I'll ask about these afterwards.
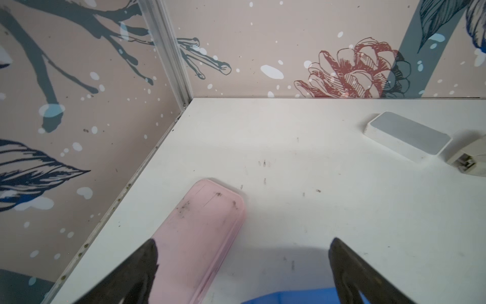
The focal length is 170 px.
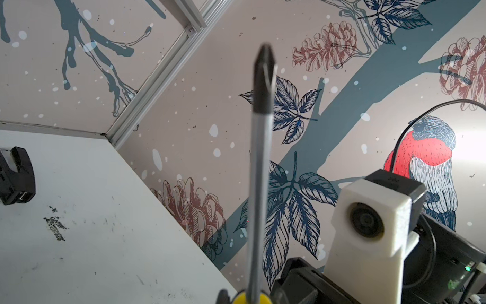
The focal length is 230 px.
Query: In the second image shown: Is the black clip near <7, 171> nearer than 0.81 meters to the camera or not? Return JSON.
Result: {"value": true}
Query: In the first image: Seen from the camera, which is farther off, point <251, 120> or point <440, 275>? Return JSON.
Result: {"value": "point <251, 120>"}
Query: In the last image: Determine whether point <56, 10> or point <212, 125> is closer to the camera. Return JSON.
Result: {"value": "point <56, 10>"}
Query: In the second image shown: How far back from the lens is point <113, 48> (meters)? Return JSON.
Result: {"value_m": 0.574}
